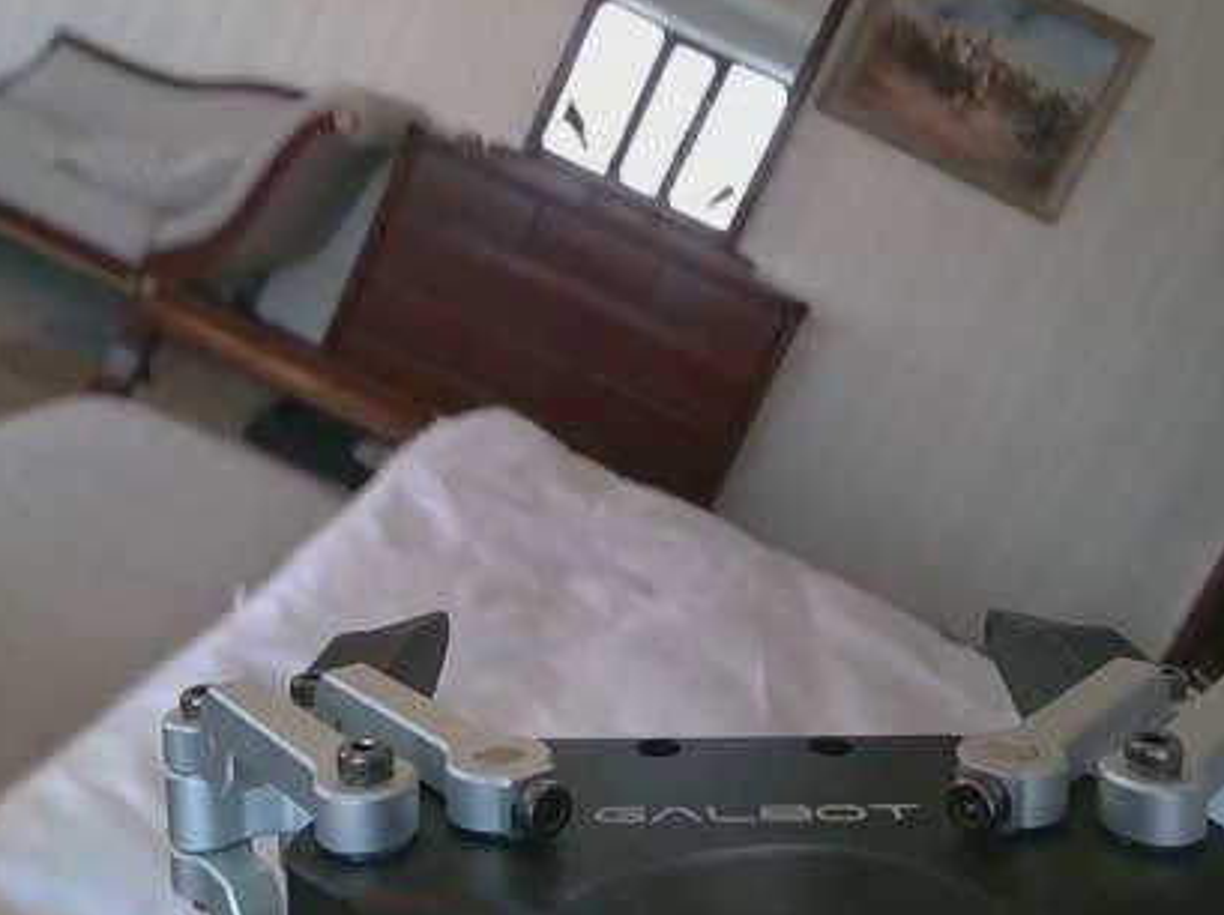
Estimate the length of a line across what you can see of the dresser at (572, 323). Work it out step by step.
Actual size ≈ 112.3 cm
Endpoints: (371, 235), (757, 404)
Apparent size = √((757 - 371)² + (404 - 235)²) = 421 px
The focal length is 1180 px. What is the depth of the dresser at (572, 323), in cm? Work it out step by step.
Distance from the camera = focal length × actual size / apparent size = 1180 × 112.3 / 421 = 314.8 cm
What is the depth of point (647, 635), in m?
1.189
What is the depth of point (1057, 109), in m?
3.467
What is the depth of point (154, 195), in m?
2.946
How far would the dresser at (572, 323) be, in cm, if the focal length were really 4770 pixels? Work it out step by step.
Distance from the camera = focal length × actual size / apparent size = 4770 × 112.3 / 421 = 1272.4 cm
